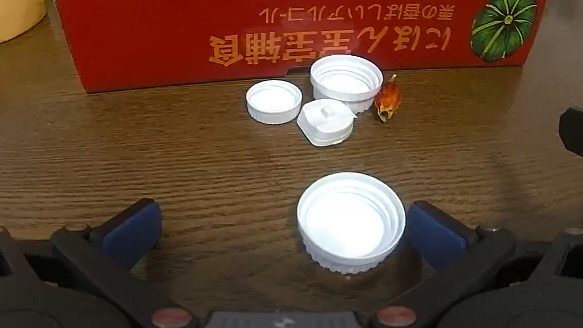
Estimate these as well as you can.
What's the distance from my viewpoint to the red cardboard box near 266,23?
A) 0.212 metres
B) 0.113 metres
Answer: A
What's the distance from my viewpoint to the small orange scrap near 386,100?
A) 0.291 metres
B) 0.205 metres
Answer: B
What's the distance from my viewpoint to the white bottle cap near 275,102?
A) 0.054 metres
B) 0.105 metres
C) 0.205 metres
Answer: C
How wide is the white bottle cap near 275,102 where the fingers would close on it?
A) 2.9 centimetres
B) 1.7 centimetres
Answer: A
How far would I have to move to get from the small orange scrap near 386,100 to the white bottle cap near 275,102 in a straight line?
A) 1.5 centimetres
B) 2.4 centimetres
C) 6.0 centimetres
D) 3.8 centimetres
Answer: C
